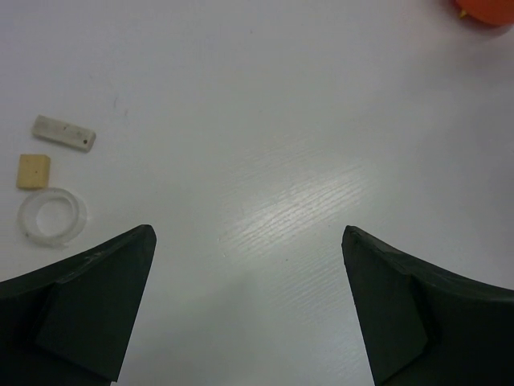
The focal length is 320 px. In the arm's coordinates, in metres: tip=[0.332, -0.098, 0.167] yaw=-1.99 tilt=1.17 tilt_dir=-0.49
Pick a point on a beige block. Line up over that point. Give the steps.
Beige block: pixel (34, 165)
Going straight down, the gripper lands at: (226, 260)
Error right in the image ~ -0.180 m
Error up in the image ~ 0.083 m
Image right, in the arm's axes = (cos(yaw), sin(yaw)) = (cos(-1.99), sin(-1.99)) = (-0.407, -0.913)
Image up, in the arm's axes = (-sin(yaw), cos(yaw)) = (0.913, -0.407)
Move = error right * image right + error up * image up = -0.180 * (-0.407, -0.913) + 0.083 * (0.913, -0.407) = (0.149, 0.131) m
Target = tip + move = (0.332, -0.098) + (0.149, 0.131) = (0.481, 0.033) m
Distance to move = sqrt(0.149**2 + 0.131**2) = 0.198 m
Lined up to begin with (within 0.02 m)? 0.198 >= 0.02, so no
